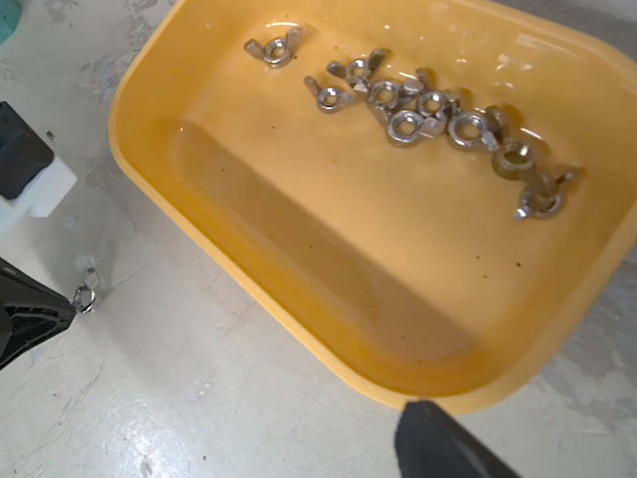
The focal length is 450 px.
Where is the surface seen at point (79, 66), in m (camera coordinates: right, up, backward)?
(-0.215, 0.147, -0.362)

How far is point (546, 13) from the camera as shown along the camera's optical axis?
0.295 meters

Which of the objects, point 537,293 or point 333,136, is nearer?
point 537,293

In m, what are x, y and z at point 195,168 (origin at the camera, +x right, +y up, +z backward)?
(-0.086, 0.046, -0.309)

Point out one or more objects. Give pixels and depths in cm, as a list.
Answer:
- box (280, 227): 29.1 cm

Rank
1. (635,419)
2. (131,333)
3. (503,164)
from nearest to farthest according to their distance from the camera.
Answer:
(635,419) → (503,164) → (131,333)

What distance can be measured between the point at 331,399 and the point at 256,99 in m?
0.184

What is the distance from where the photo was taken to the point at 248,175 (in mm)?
303

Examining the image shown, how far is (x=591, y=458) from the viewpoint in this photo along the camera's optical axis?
248 millimetres

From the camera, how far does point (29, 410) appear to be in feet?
0.969

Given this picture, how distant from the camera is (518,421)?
254mm

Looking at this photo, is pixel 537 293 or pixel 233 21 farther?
pixel 233 21

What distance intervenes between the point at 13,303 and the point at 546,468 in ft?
0.838

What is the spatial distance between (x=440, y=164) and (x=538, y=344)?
4.48 inches

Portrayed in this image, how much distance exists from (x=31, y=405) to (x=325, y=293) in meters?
0.220

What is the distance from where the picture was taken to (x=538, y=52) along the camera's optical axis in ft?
0.742

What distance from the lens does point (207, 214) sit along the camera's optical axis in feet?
0.969

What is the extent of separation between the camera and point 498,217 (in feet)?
0.893
